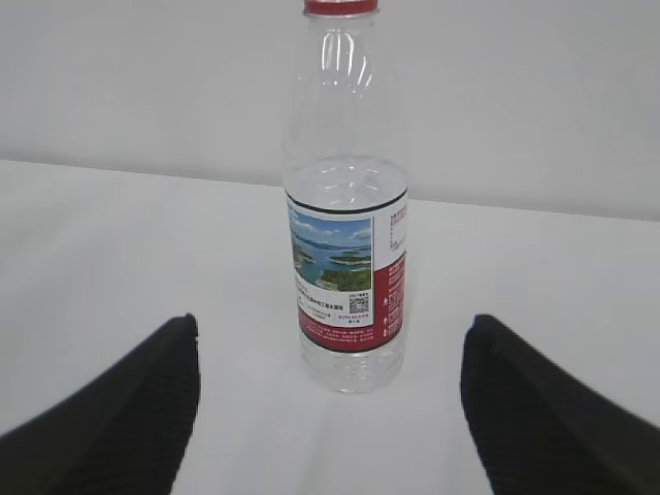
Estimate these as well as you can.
The spot at (624, 295) nearer to the lens than the spot at (393, 202)? Yes or no?
no
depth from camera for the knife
No knife in view, so I can't say.
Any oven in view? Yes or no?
no
